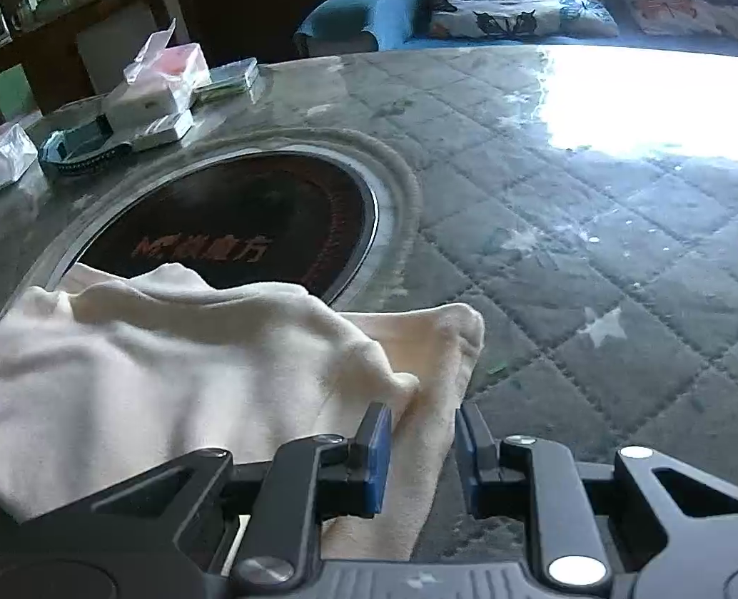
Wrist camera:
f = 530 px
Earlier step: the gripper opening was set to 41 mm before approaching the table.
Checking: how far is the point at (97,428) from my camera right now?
20.2 centimeters
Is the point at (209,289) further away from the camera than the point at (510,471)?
yes
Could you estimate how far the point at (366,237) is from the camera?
30.4 centimeters
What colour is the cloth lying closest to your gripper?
The cloth is cream.
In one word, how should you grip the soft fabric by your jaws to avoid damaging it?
Gently
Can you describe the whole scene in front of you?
My open gripper is over a table with a quilted, star-patterned covering, next to a piece of folded fabric. Beyond the fabric is a round dark panel set into the table, with some small items and plastic packaging to its left. Bright light reflects off the far side of the table, and seating with patterned cushions is visible behind it.
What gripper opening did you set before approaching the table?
I set the gripper opening to 41 mm.
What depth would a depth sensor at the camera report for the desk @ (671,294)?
22.2 centimeters
